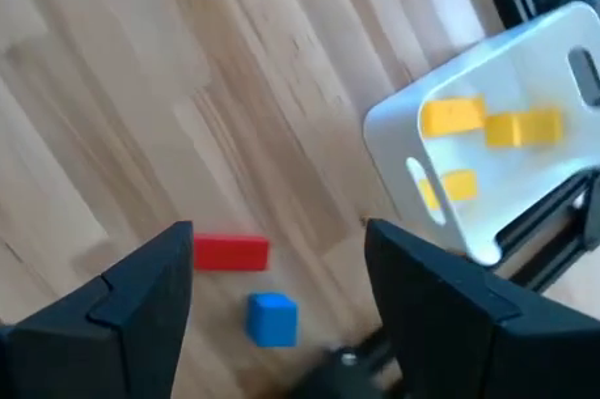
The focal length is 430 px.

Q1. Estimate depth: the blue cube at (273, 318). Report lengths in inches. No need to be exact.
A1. 13

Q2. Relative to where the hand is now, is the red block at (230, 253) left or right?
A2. left

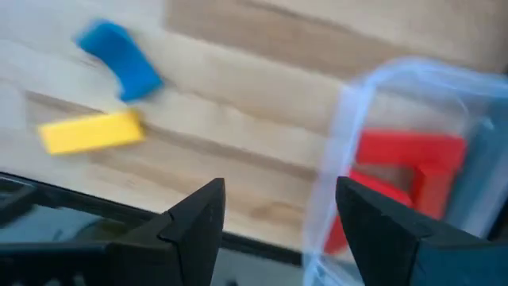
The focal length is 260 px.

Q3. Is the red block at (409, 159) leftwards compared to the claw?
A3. no

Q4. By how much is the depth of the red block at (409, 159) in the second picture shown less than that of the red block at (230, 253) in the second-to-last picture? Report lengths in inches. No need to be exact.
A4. 4

